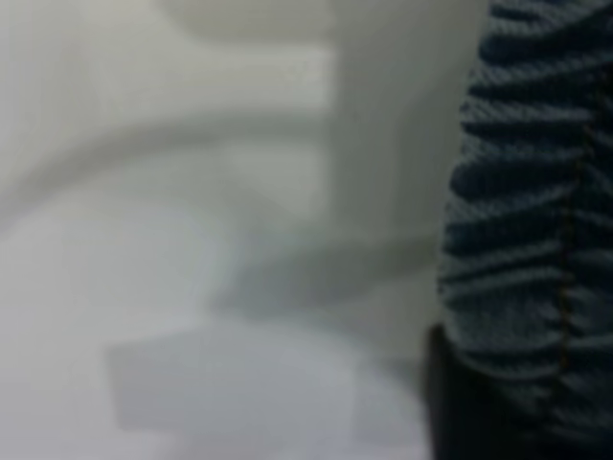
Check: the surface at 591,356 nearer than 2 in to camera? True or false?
False
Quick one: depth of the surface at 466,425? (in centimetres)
About 9.0 cm.
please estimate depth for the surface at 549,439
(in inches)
It's about 4.6 in away.
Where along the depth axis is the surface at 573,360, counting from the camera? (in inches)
About 4.4 in from the camera.
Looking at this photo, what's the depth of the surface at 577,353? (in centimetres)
About 11.2 cm.
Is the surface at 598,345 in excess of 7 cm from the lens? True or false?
True
